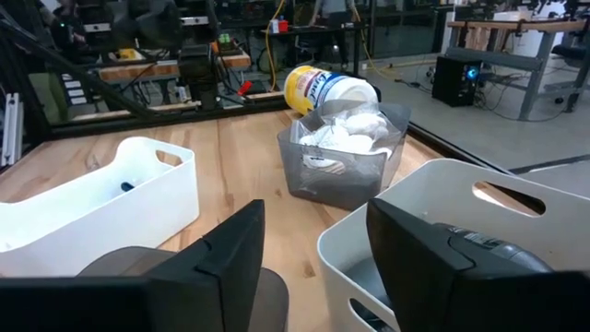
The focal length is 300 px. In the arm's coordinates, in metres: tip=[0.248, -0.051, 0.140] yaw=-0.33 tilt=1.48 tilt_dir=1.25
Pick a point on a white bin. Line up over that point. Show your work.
White bin: at (85, 219)
Spot straight below the gripper: below the image
Offset right in the image ~ -0.195 m
Offset up in the image ~ 0.117 m
Image right, in the arm's axes = (cos(yaw), sin(yaw)) = (cos(-0.33), sin(-0.33)) = (0.946, -0.324)
Image up, in the arm's axes = (-sin(yaw), cos(yaw)) = (0.324, 0.946)
Move = offset right * image right + offset up * image up = -0.195 * (0.946, -0.324) + 0.117 * (0.324, 0.946) = (-0.147, 0.174) m
New position = tip + move = (0.248, -0.051) + (-0.147, 0.174) = (0.101, 0.123) m
Distance to move = sqrt((-0.147)**2 + 0.174**2) = 0.228 m
Lined up already (within 0.02 m)? 0.228 >= 0.02, so no
